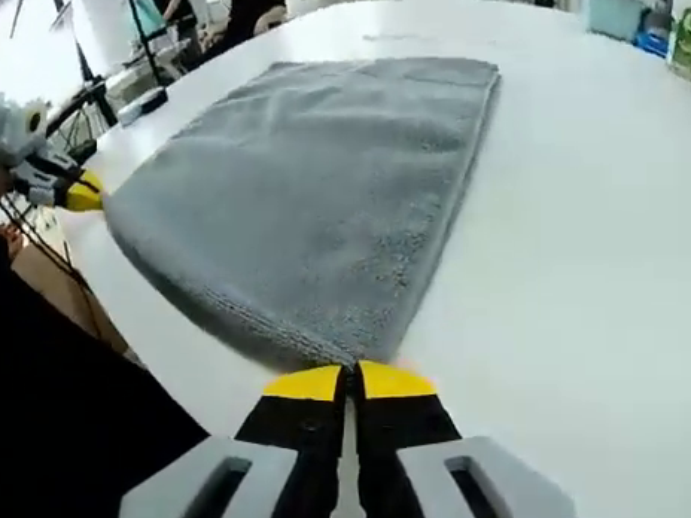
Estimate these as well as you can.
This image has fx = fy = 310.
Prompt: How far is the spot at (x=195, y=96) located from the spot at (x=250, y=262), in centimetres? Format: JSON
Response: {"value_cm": 45.4}

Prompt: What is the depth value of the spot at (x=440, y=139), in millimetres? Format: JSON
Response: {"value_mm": 216}

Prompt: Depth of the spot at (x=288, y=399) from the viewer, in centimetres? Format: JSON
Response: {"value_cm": 8.8}

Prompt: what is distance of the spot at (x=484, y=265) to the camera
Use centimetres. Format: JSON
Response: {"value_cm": 15.1}

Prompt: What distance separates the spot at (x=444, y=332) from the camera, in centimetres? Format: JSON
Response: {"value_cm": 13.6}

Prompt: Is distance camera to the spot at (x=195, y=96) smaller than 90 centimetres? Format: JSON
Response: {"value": true}

